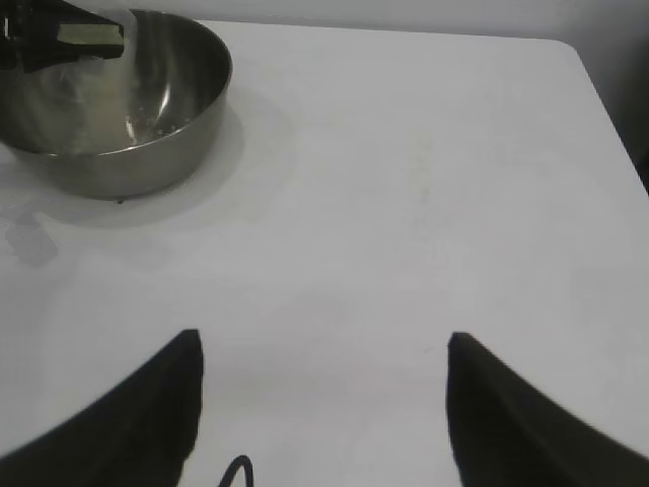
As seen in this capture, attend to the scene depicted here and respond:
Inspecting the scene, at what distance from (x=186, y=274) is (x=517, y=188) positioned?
30.5 centimetres

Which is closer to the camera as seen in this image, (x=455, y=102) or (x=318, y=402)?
(x=318, y=402)

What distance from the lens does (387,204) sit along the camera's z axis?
46.8 cm

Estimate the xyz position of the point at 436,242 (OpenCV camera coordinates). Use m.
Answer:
(0.091, 0.009, 0.437)

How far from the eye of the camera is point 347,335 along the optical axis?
1.238 ft

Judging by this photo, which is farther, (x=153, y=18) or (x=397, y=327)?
(x=153, y=18)

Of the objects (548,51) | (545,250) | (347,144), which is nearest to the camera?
(545,250)

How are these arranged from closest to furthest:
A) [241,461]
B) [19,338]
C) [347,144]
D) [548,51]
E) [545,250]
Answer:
[241,461] < [19,338] < [545,250] < [347,144] < [548,51]

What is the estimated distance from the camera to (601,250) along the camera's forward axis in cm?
43.4

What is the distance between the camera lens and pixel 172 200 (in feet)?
1.535

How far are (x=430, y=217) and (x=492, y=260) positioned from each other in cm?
6.5

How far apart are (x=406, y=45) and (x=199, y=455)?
0.531 metres

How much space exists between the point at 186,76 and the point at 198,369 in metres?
0.479

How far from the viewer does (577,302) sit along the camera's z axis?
15.72 inches

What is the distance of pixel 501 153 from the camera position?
1.694 ft

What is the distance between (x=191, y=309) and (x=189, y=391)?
293 millimetres

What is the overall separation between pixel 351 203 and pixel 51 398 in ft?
0.896

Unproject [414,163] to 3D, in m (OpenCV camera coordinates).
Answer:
(0.084, -0.067, 0.505)

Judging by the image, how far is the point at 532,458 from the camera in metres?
0.078

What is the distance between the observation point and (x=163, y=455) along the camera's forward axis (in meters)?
0.096

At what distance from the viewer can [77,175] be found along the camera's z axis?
411mm

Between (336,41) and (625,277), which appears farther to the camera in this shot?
(336,41)

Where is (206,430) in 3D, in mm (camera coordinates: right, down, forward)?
(-77, 126, 331)
